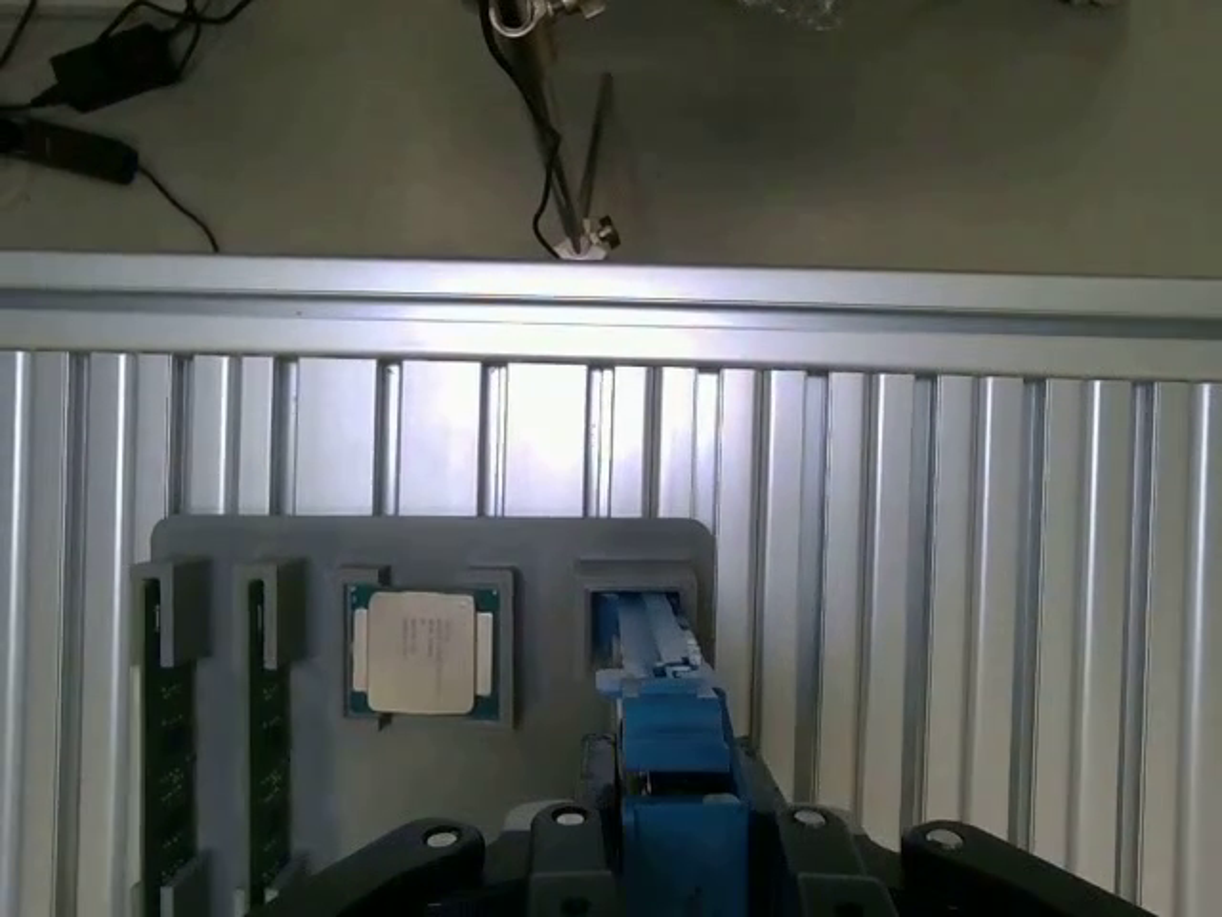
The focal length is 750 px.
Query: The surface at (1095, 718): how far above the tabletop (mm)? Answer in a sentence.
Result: Its height is 0 millimetres.
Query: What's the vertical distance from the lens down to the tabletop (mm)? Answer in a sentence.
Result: It's 278 millimetres up.
